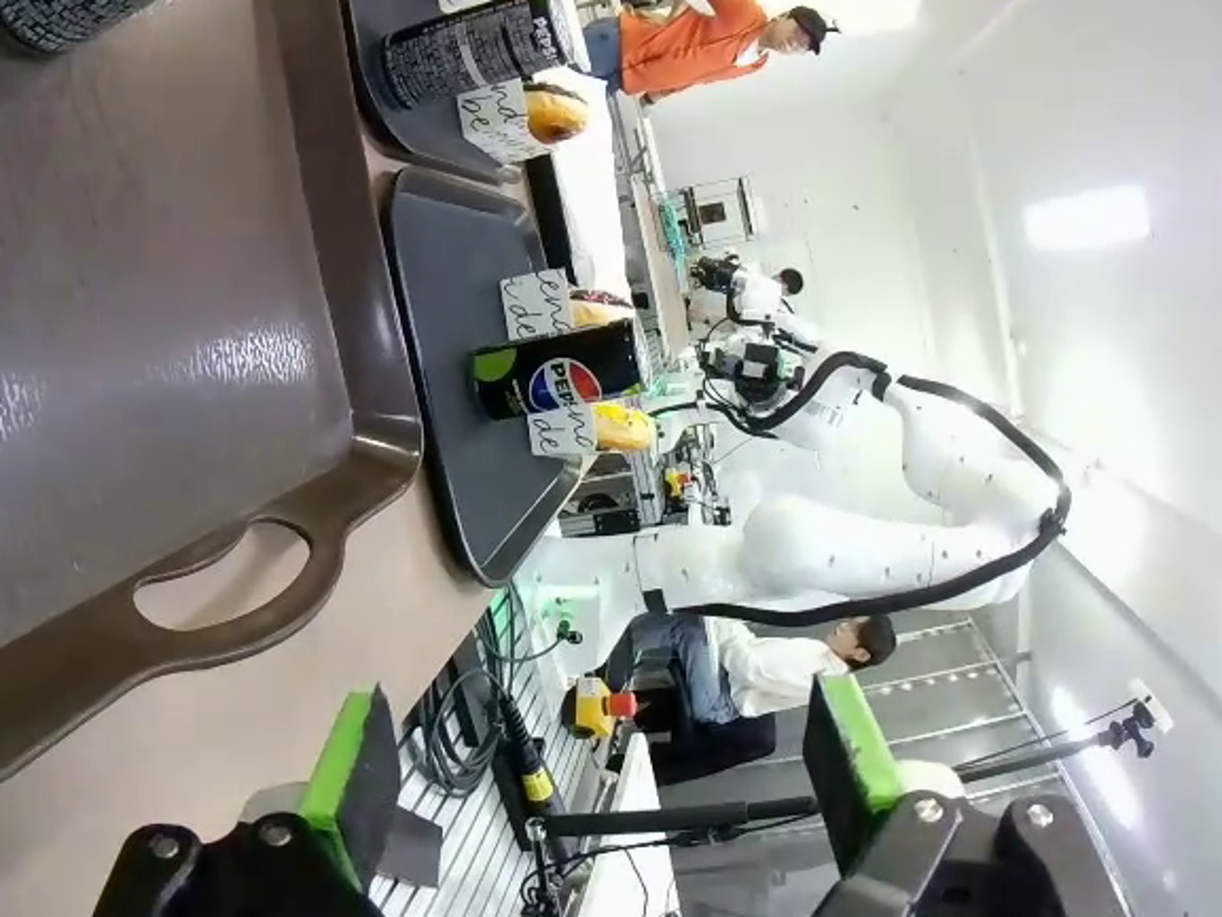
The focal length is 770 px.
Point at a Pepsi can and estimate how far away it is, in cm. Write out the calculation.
Position in the image: (589, 365)
Edges: (550, 335), (564, 406)
Apparent span = √((564 - 550)² + (406 - 335)²) = 72 px
True span ≈ 4.7 cm
Distance from the camera = focal length × true span / apparent span = 770 × 4.7 / 72 = 50.3 cm
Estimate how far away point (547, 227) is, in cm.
76.9
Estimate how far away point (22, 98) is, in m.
0.17
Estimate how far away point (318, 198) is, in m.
0.33
